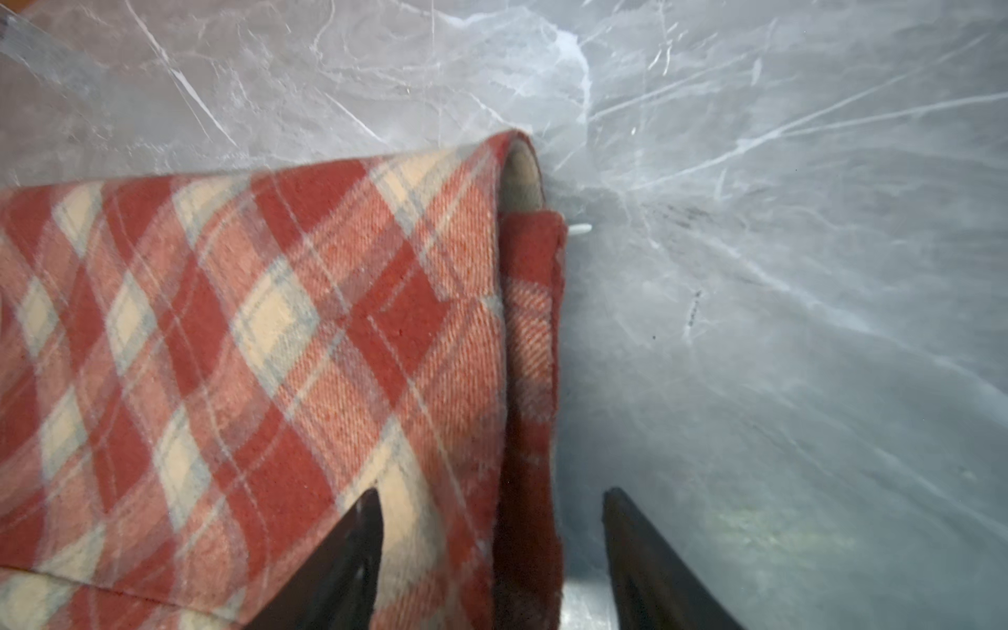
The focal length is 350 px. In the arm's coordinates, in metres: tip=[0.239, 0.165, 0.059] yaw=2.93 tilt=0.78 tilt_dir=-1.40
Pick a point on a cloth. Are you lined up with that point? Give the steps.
Cloth: pixel (274, 342)
Spot straight below the gripper: (531, 473)
Gap right in the image: about -0.108 m
Gap up in the image: about 0.050 m
Image right, in the arm's axes = (cos(yaw), sin(yaw)) = (cos(2.93), sin(2.93)) = (-0.978, 0.210)
Image up, in the arm's axes = (-sin(yaw), cos(yaw)) = (-0.210, -0.978)
Move = gap right * image right + gap up * image up = -0.108 * (-0.978, 0.210) + 0.050 * (-0.210, -0.978) = (0.095, -0.072) m
New position = tip + move = (0.239, 0.165) + (0.095, -0.072) = (0.334, 0.093) m
Length of the move = sqrt(0.095^2 + (-0.072)^2) = 0.119 m
Lined up (within 0.02 m)? 0.119 >= 0.02, so no
